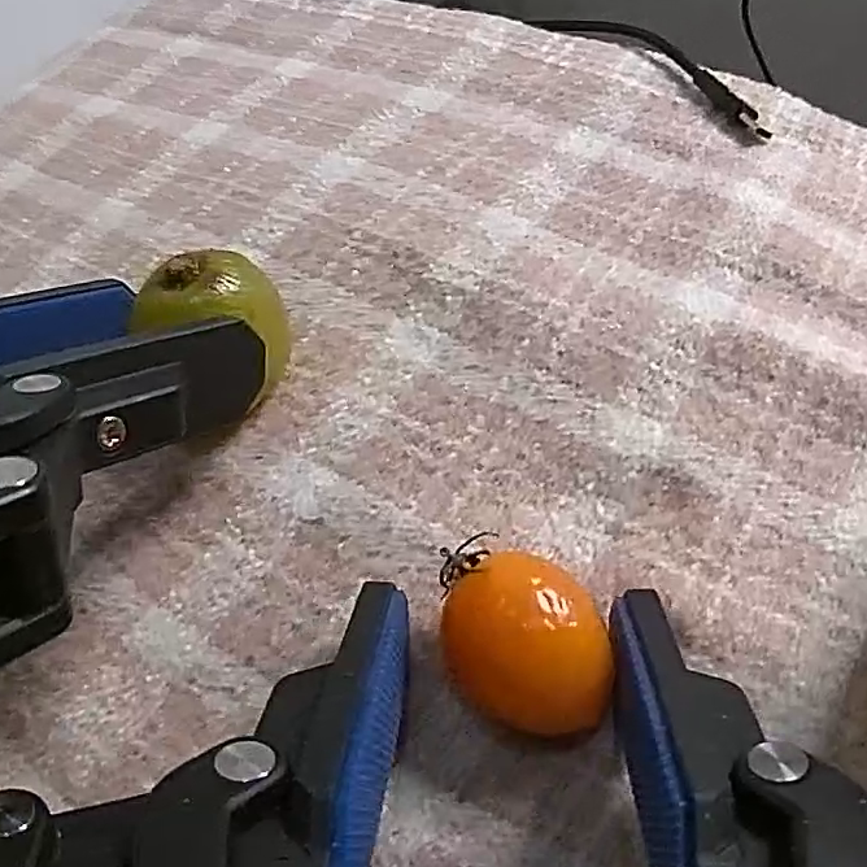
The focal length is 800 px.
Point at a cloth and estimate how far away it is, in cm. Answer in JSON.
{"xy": [613, 335], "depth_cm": 16.3}
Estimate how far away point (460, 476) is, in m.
0.14
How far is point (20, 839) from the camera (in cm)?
6.0
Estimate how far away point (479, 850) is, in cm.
10.8
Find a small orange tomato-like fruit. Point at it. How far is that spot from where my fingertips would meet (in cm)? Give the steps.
Where the fingertips would meet: pixel (506, 629), depth ≈ 12.9 cm
Small orange tomato-like fruit: pixel (527, 640), depth ≈ 10.8 cm
Forward = object depth - fingertip depth = 10.8 - 12.9 = -2.1 cm
Right of the fingertips ≈ 0.3 cm
Down from the fingertips ≈ -0.4 cm
Total distance = √(forward² + right² + down²) = √((-2.1)² + 0.3² + (-0.4)²) = 2.2 cm
